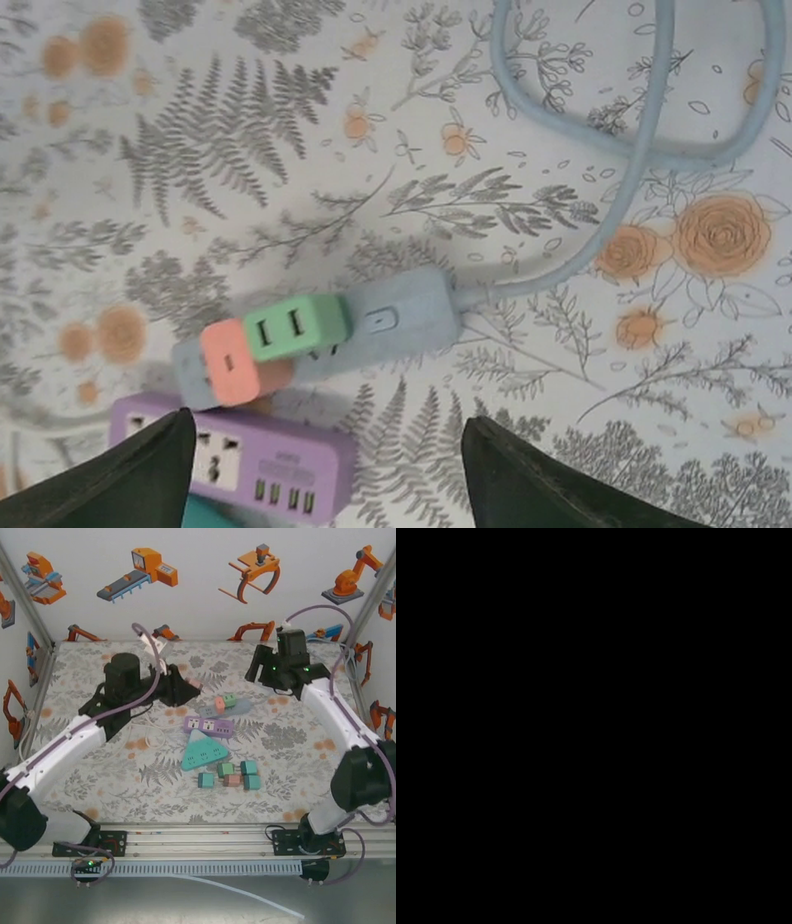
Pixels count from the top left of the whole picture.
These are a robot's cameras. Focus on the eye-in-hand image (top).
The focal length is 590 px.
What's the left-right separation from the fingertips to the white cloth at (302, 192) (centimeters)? Left 1.8 cm
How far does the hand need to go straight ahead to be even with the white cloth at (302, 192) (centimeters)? 21.7 cm
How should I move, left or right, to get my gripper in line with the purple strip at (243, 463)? Left
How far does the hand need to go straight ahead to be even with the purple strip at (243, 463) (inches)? 3.6 in
